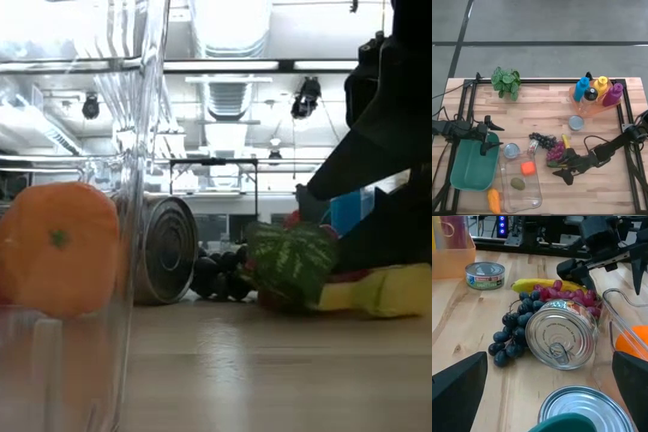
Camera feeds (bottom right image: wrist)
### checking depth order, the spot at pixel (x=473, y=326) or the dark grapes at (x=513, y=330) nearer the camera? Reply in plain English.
From the camera's viewpoint, the closer of the spot at pixel (x=473, y=326) and the dark grapes at (x=513, y=330) is the dark grapes at (x=513, y=330).

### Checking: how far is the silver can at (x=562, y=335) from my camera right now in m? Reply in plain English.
From the look of it, the silver can at (x=562, y=335) is 0.250 m from the camera.

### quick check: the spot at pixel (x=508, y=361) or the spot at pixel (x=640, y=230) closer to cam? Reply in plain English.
Depth-wise, of the spot at pixel (x=508, y=361) and the spot at pixel (x=640, y=230), the nearer is the spot at pixel (x=508, y=361).

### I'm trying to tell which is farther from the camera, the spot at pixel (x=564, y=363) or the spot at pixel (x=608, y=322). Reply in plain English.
When the spot at pixel (x=564, y=363) and the spot at pixel (x=608, y=322) are compared by camera distance, the farther is the spot at pixel (x=608, y=322).

